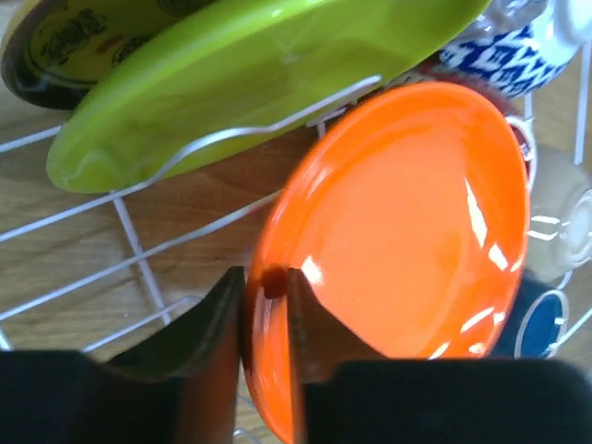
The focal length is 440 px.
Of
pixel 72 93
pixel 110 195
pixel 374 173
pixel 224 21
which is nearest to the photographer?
pixel 224 21

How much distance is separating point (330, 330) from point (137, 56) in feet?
0.218

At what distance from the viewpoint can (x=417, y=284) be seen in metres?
0.202

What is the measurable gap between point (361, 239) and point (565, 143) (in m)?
0.340

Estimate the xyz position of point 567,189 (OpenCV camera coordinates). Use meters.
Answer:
(0.171, -0.021, 0.277)

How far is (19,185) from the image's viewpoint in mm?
175

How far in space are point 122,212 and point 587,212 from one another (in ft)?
0.943

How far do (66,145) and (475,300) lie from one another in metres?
0.196

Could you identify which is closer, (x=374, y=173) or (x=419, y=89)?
(x=419, y=89)

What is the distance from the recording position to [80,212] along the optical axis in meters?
0.191

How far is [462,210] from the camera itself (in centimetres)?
20.5

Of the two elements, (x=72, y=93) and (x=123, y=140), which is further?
(x=72, y=93)

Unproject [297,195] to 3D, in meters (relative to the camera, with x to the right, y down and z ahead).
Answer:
(0.000, -0.008, 0.133)

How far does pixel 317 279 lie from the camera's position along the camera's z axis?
16.6 centimetres

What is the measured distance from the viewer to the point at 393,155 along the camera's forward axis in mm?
173

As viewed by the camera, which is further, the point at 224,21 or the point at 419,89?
the point at 419,89

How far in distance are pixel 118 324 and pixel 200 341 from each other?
0.489 feet

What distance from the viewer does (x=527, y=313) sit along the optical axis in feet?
0.748

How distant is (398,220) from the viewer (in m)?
0.185

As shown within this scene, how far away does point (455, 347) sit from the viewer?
0.217 m

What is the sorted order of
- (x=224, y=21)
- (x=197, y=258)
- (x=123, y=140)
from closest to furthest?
(x=224, y=21) → (x=123, y=140) → (x=197, y=258)

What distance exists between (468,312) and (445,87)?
11.7 centimetres

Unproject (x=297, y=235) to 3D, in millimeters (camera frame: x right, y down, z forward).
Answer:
(0, 5, 147)
